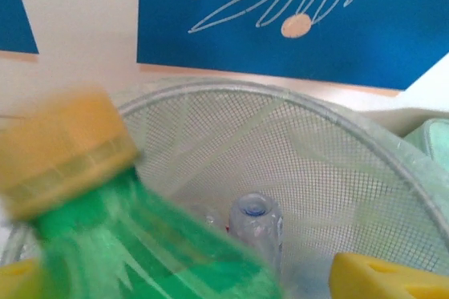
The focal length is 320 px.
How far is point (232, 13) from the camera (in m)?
0.360
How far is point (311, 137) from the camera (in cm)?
23.9
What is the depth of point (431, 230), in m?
0.201
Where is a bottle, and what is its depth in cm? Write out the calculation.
Location: (255, 224)
Edges: (249, 245), (279, 210)
Apparent size = sqrt((279 - 249)^2 + (245 - 210)^2) = 46 px
Physical size ≈ 4.7 cm
Depth = focal length * physical size / apparent size = 320 * 4.7 / 46 = 32.7 cm
